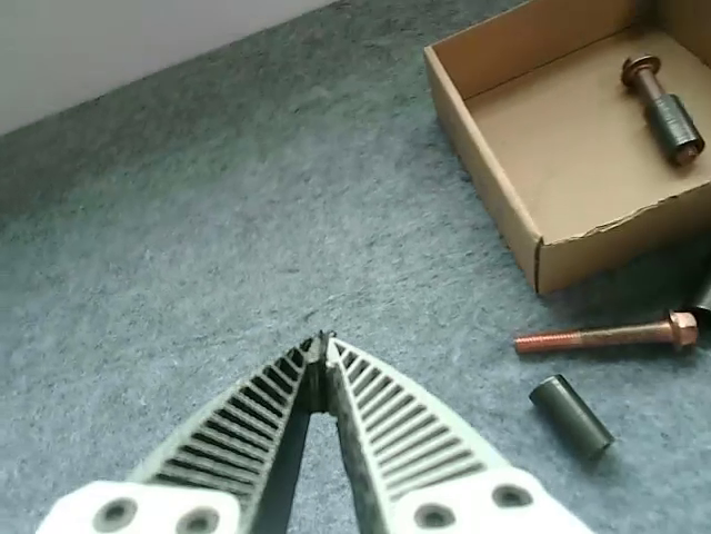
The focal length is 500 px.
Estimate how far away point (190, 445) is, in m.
0.087
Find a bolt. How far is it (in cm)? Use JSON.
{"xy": [606, 335], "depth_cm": 22.5}
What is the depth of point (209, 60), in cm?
46.0
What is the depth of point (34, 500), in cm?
29.2
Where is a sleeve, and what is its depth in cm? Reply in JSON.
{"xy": [569, 415], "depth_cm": 21.0}
